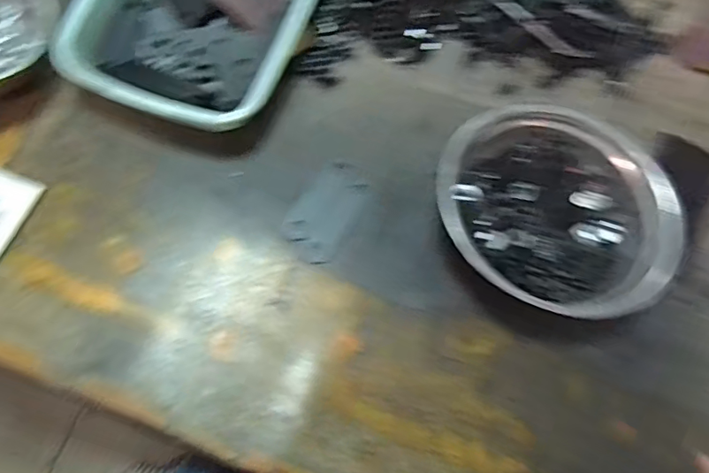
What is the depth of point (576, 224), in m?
0.486
